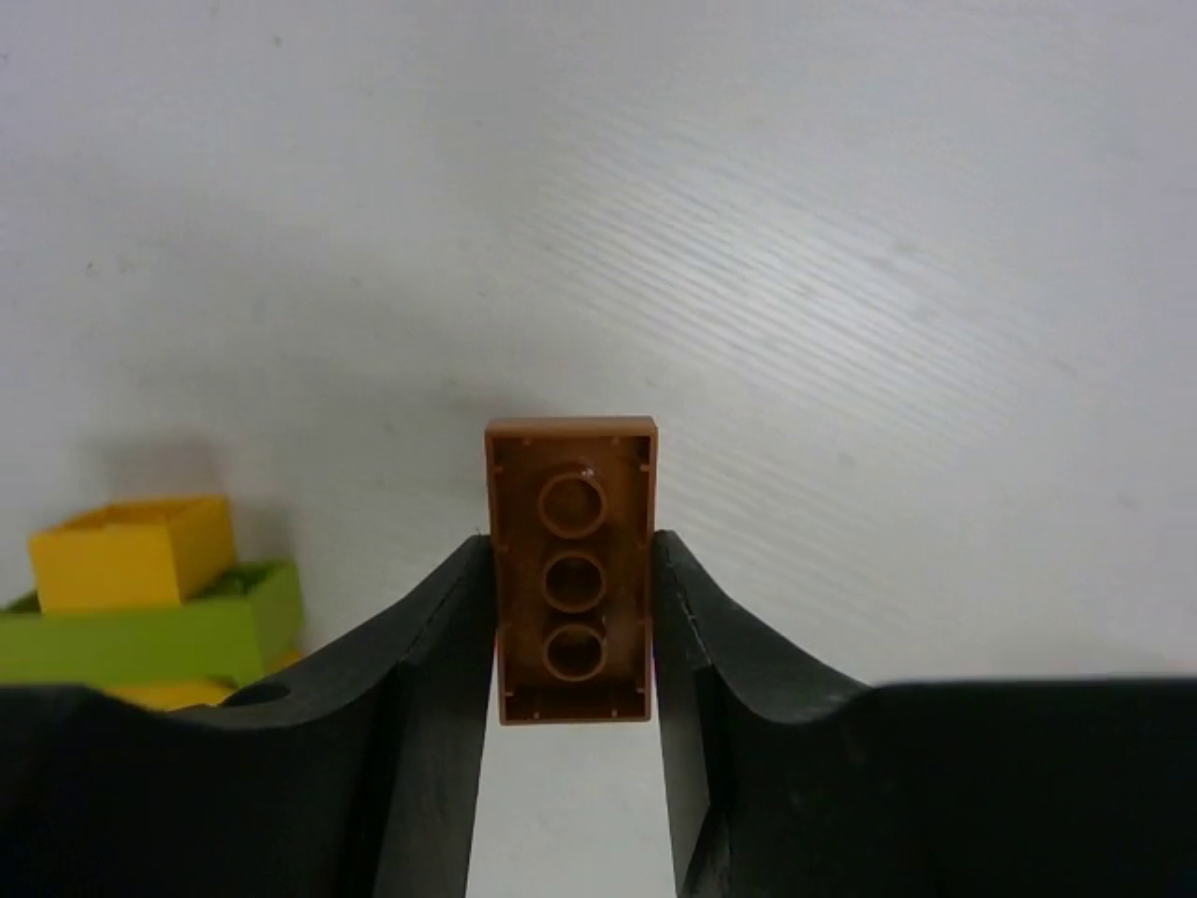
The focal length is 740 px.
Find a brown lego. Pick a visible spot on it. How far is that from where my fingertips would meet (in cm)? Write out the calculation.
Where the fingertips would meet: at (576, 550), depth ≈ 14.9 cm
Brown lego: at (571, 481), depth ≈ 14.4 cm
Forward = object depth - fingertip depth = 14.4 - 14.9 = -0.5 cm
Right of the fingertips ≈ -0.1 cm
Down from the fingertips ≈ -1.4 cm
Total distance = sqrt(forward^2 + right^2 + down^2) = sqrt((-0.5)^2 + (-0.1)^2 + (-1.4)^2) = 1.5 cm
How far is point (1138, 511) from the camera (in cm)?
20.8
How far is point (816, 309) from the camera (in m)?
0.191
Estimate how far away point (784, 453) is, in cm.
19.8
